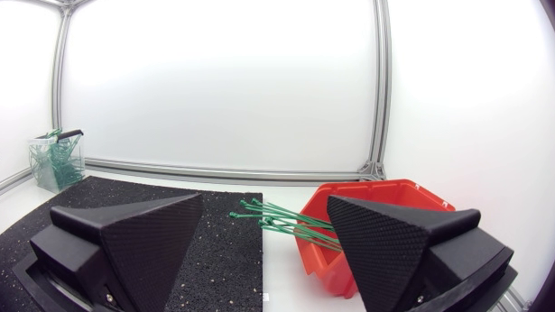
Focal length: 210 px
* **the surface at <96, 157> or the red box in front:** red box
